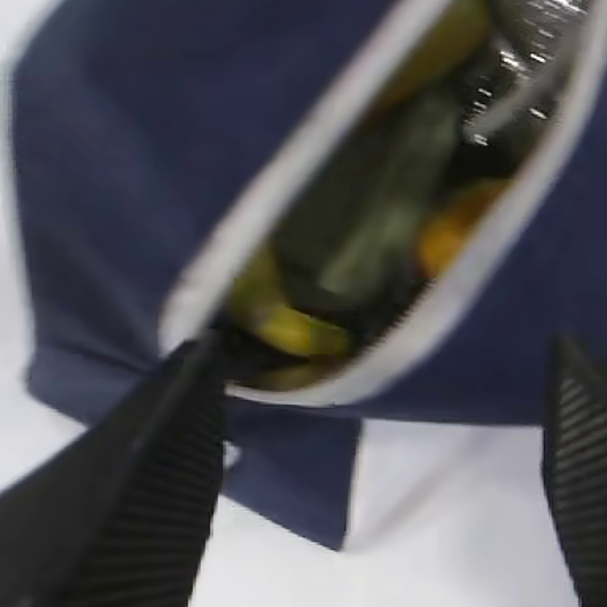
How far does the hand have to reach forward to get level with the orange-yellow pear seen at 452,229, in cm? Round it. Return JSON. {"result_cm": 19}
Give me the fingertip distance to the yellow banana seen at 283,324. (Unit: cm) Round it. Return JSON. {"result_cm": 12}
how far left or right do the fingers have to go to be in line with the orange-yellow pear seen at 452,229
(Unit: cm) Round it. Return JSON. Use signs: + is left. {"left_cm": -3}
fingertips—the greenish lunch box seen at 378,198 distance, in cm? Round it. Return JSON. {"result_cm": 20}
